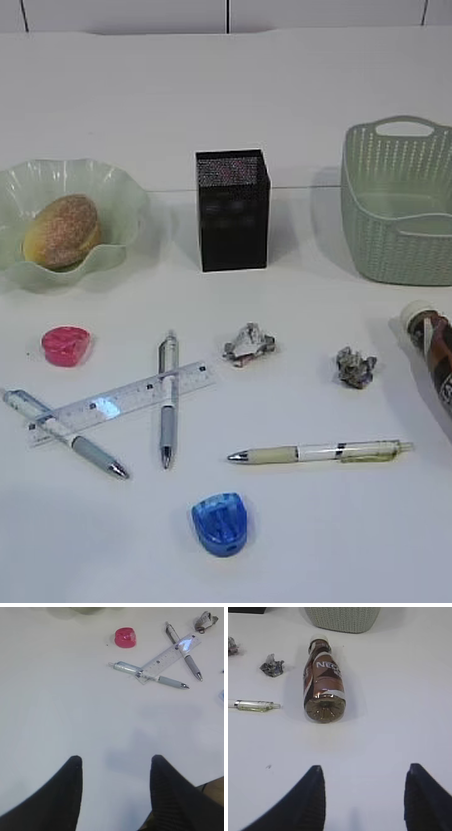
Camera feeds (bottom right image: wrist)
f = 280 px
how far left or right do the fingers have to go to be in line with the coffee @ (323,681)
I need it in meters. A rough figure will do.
About 0.05 m to the left.

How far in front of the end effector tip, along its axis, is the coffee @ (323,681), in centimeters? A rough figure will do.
26 cm ahead.

